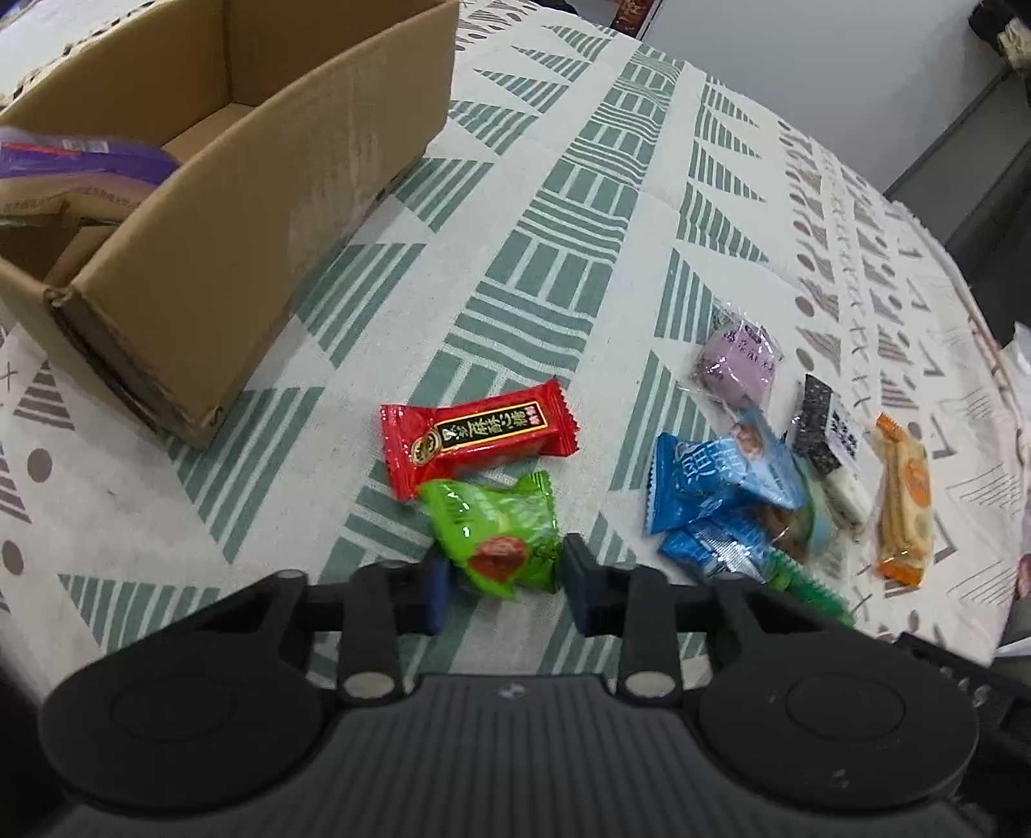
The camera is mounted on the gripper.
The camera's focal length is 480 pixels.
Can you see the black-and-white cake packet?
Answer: Yes
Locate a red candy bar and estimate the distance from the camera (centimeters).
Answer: [477, 442], 16.0 cm
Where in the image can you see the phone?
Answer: Not in view
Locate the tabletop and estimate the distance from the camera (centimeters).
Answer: [580, 213], 24.2 cm
